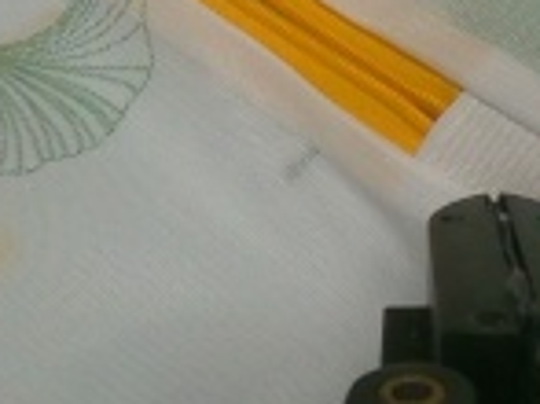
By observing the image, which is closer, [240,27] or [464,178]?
[464,178]

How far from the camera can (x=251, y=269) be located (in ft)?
0.404

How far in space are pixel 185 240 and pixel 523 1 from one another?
6.5 centimetres

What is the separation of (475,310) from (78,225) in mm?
81

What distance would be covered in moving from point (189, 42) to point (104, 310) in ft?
0.154

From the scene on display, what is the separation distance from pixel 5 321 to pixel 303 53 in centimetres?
6.3

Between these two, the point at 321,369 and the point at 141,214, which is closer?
the point at 321,369

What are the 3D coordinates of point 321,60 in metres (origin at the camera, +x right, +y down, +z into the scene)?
(0.009, -0.023, 0.131)

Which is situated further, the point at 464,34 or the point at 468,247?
the point at 464,34

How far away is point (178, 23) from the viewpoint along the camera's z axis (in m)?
0.144

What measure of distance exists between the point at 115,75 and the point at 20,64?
20 millimetres

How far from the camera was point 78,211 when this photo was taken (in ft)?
0.452

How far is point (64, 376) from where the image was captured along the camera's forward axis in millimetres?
128

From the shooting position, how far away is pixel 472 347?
70 millimetres

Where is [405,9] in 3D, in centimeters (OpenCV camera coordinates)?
(2.2, -3.1, 12.9)

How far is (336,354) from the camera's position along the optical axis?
113mm

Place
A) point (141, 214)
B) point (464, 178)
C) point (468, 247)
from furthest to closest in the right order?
1. point (141, 214)
2. point (464, 178)
3. point (468, 247)

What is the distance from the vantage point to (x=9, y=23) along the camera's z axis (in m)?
0.158

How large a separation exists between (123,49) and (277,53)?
0.095 feet

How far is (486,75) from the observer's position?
119mm

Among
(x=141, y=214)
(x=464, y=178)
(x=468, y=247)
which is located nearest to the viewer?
(x=468, y=247)

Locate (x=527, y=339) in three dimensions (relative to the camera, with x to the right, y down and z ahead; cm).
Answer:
(2.3, 1.3, 6.9)

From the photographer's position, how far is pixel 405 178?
4.59 inches
